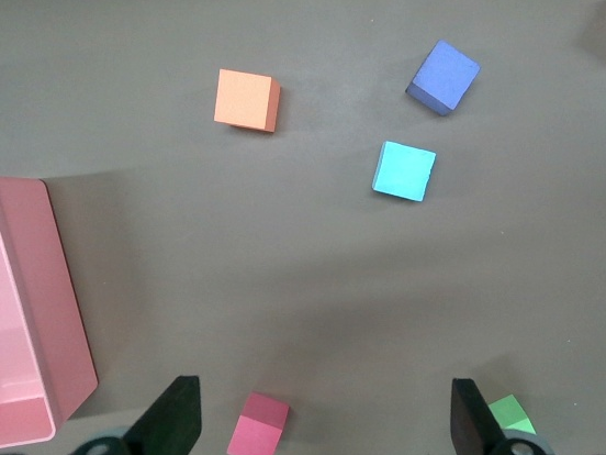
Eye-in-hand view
Work out where to send the fingers, relative to themselves, to reach the block at (447, 73).
A. left: 11 cm; down: 21 cm; forward: 34 cm B. left: 11 cm; up: 21 cm; forward: 34 cm C. right: 11 cm; up: 21 cm; forward: 34 cm D. right: 11 cm; down: 21 cm; forward: 34 cm
Answer: C.
